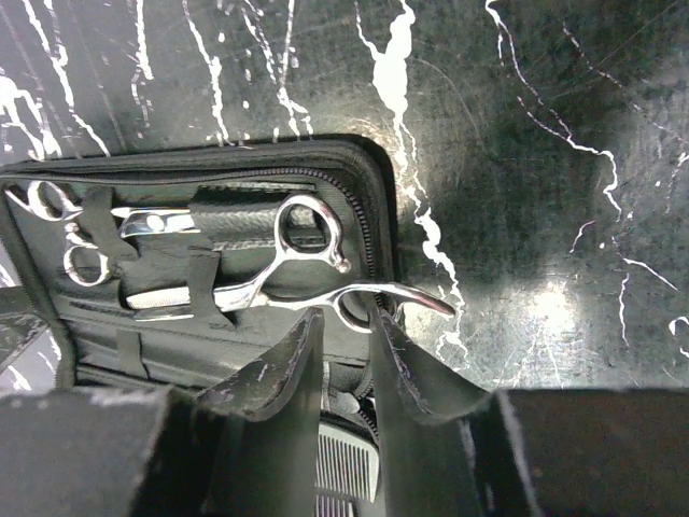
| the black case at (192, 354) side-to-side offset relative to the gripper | 7.7 cm left. |
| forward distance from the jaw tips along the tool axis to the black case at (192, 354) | 2.0 cm. |
